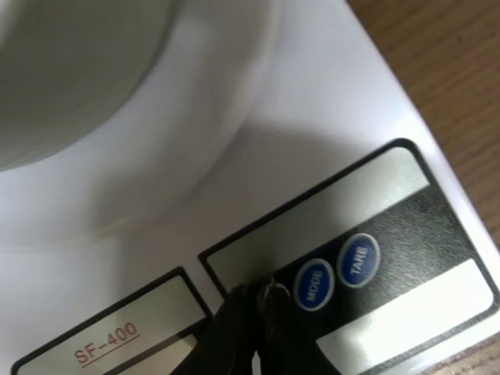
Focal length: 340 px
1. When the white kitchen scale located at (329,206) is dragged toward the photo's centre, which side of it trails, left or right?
right
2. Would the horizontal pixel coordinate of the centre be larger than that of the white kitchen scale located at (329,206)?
no
